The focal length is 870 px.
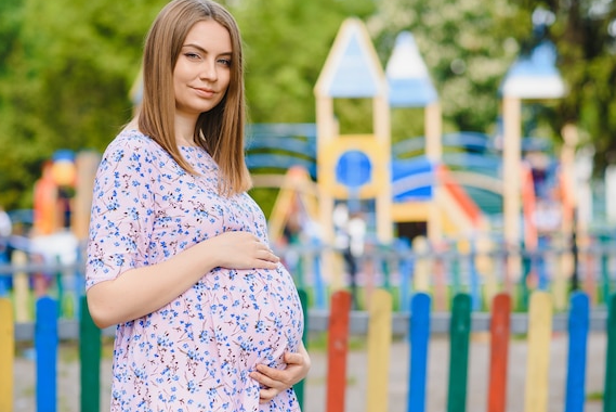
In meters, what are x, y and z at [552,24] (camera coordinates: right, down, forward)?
(2.40, -1.78, 8.51)

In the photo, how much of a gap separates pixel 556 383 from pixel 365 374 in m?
1.41

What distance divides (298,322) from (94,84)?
1850 centimetres

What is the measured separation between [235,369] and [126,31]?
16.8 m

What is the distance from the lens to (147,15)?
17.0m

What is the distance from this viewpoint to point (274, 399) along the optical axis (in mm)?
1868

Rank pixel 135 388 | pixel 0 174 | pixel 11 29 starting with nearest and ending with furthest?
1. pixel 135 388
2. pixel 0 174
3. pixel 11 29

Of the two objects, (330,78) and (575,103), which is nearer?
(575,103)

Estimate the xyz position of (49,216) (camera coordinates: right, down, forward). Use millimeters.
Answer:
(-4489, 179, 15041)

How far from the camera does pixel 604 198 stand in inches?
1365

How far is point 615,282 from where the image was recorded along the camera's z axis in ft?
37.3

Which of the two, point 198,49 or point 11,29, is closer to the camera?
point 198,49

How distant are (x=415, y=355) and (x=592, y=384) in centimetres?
308

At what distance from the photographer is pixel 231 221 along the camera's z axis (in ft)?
5.91

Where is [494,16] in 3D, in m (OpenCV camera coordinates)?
(1.84, -1.87, 8.58)

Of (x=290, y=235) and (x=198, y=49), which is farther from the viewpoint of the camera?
(x=290, y=235)

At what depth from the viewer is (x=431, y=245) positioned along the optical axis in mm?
11425

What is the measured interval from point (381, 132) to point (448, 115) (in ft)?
52.4

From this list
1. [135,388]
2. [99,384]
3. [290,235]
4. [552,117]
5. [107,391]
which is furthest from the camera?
[290,235]

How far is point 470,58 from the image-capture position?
2744 cm

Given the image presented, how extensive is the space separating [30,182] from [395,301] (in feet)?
60.9

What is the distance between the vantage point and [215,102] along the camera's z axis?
1856mm

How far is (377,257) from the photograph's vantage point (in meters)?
9.06
